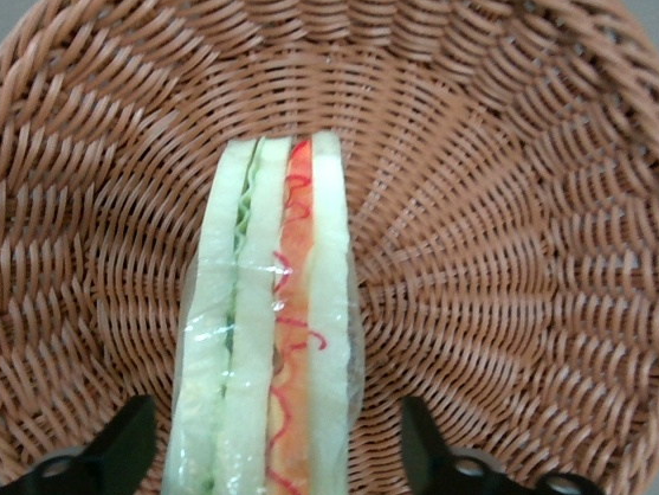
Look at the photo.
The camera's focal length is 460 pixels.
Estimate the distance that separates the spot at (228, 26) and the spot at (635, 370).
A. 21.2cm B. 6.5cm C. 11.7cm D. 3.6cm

A

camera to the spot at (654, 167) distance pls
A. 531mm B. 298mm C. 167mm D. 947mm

C

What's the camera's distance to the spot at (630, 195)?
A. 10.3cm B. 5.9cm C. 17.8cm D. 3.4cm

C

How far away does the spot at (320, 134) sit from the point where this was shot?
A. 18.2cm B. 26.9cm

A

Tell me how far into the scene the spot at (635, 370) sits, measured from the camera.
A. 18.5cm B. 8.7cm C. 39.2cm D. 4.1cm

A

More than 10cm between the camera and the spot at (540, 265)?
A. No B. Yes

B

